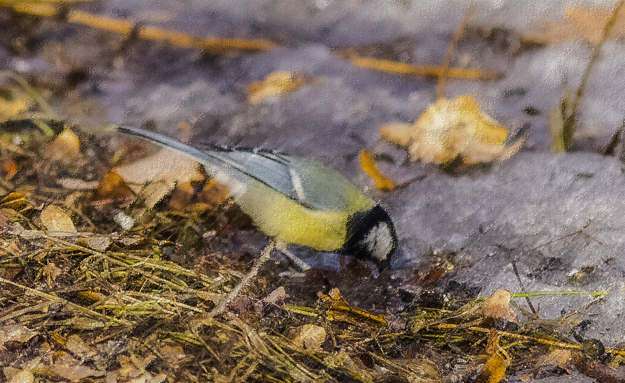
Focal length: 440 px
**Would the great tit bird be more than 40 cm from the camera in this shot? Yes or no?**
no

**How far away does pixel (465, 137) sit from the point where this was shot, in centimetres? Digits only.**
19.2

**Not the pixel distance, the real one: how far is the fallen plant debris at pixel (452, 134) from pixel (10, 11), in centimetres? Digits only.**
19.1

**Is distance camera to pixel (390, 92) smaller than 26 cm? Yes or no?**
yes

**Compute the depth of the fallen plant debris at pixel (452, 134) in camera coordinates. Measure in centimetres. Digits only.**
19.2

**Compute the depth of pixel (10, 11) in camera coordinates. Measure in centimetres. Digits only.**
18.0

**Estimate the camera's range to pixel (412, 8). Measure in centimetres. Digits only.**
18.6

